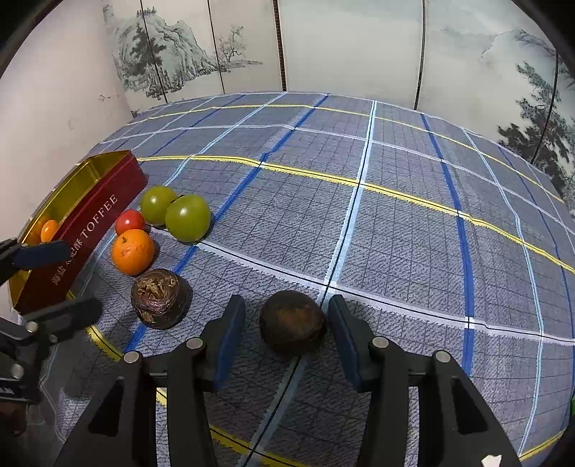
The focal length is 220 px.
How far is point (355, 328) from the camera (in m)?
0.085
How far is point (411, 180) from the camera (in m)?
0.195
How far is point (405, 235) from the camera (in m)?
0.152
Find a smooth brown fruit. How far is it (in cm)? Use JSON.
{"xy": [293, 323], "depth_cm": 9.8}
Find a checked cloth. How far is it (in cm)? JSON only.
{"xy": [395, 216], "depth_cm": 16.5}
